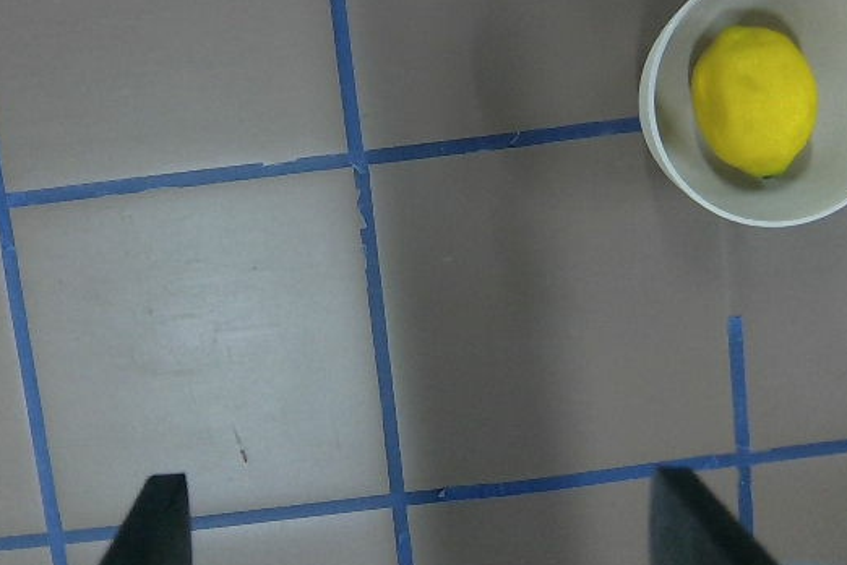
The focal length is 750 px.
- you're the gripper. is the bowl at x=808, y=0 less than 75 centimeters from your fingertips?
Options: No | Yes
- Yes
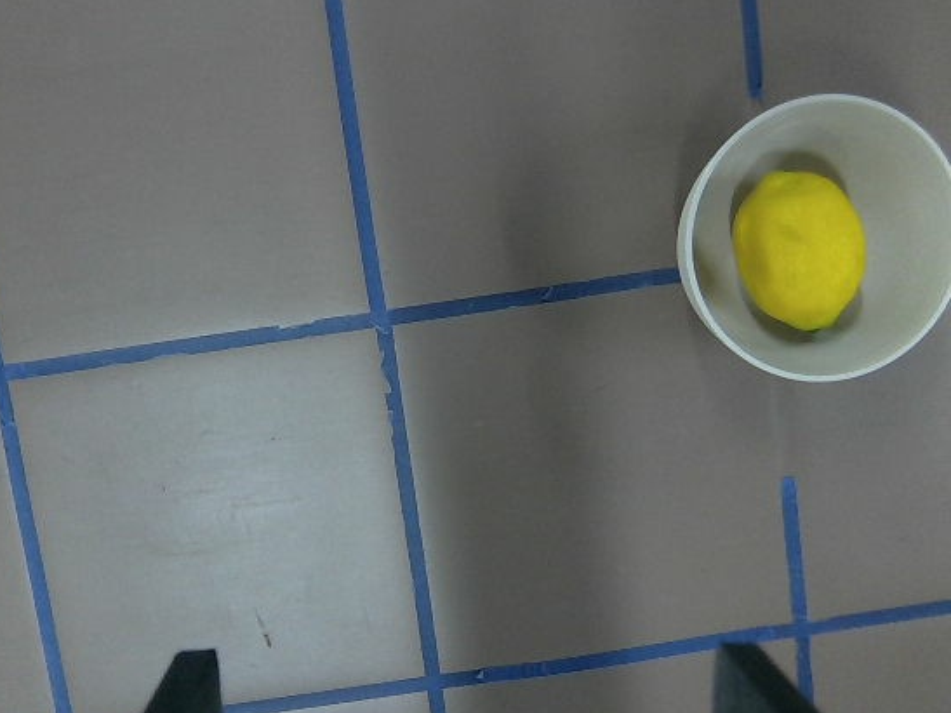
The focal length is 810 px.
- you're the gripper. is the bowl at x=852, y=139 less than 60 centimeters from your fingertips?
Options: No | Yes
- Yes
